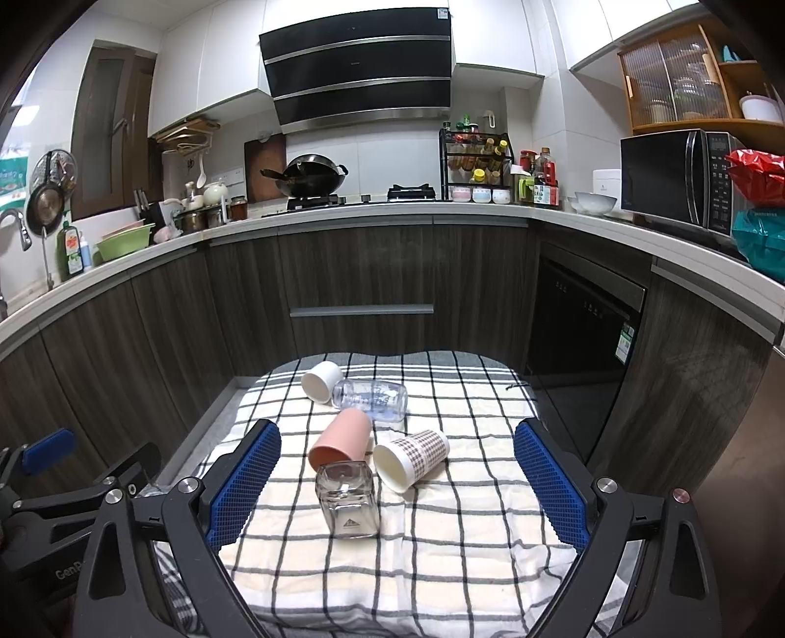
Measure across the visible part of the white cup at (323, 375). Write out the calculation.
Physical size ≈ 8.5 cm
Endpoints: (311, 399), (331, 361)
Apparent size = √((331 − 311)² + (399 − 361)²) = 43 px
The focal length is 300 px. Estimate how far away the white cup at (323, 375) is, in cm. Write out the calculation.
Distance from the camera = focal length × physical size / apparent size = 300 × 8.5 / 43 = 59.3 cm
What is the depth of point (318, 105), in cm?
114.2
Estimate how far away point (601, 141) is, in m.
0.856
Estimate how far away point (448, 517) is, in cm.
33.9
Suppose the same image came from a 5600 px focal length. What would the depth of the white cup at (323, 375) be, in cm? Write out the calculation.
Distance from the camera = focal length × physical size / apparent size = 5600 × 8.5 / 43 = 1107.0 cm
